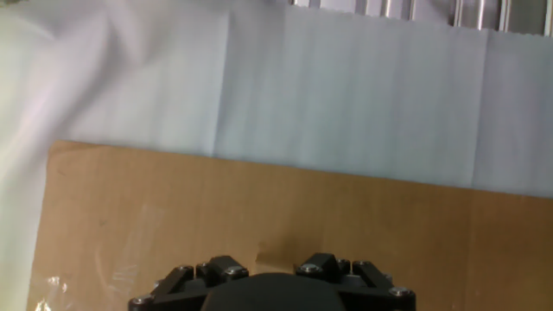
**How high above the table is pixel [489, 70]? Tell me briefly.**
Relative to the table, the height of pixel [489, 70] is 0.0 in.

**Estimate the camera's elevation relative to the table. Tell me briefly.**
The lens's height over the table is 12.8 in.

